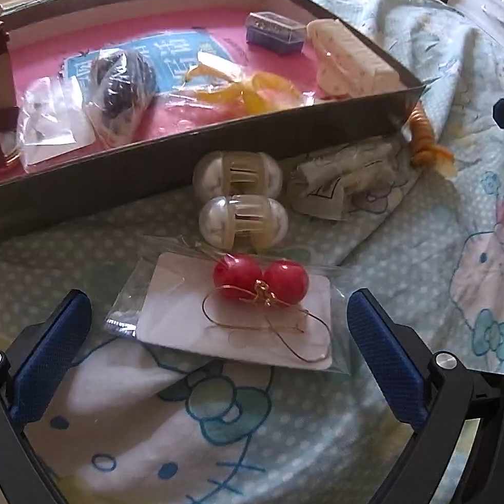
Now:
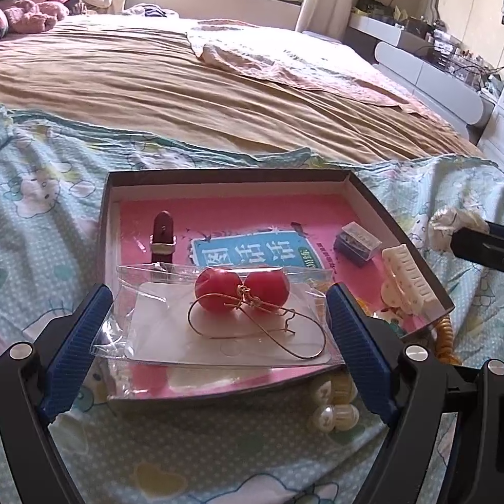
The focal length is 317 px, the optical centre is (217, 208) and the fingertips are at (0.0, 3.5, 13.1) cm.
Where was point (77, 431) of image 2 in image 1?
out of view
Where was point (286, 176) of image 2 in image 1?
out of view
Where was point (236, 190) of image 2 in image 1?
[128, 11]
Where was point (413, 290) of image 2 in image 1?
[356, 60]
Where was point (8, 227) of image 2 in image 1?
out of view
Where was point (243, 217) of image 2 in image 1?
[134, 31]
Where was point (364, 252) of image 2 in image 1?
[283, 34]
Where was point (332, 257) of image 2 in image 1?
[244, 47]
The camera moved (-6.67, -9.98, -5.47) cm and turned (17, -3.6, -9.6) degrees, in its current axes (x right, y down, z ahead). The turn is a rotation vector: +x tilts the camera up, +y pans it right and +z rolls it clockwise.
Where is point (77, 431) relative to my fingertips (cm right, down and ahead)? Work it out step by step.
In image 1: out of view, so can't triangulate
Estimated depth ≈ 15.0 cm
Right of the camera ≈ -8.9 cm
Down from the camera ≈ 14.3 cm
From the fingertips = (right, down, depth) − fingertips = (-8.9, 14.3, 15.0) − (0.0, 3.5, 13.1) = (-8.9, 10.8, 1.9) cm
Would the fingertips close on that exact spot? no
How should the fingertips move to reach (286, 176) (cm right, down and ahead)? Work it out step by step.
In image 1: out of view, so can't triangulate
Estimated depth ≈ 36.9 cm
Right of the camera ≈ 8.2 cm
Down from the camera ≈ -3.8 cm
From the fingertips = (right, down, depth) − fingertips = (8.2, -3.8, 36.9) − (0.0, 3.5, 13.1) = (8.2, -7.3, 23.8) cm
Would the fingertips close on that exact spot? no
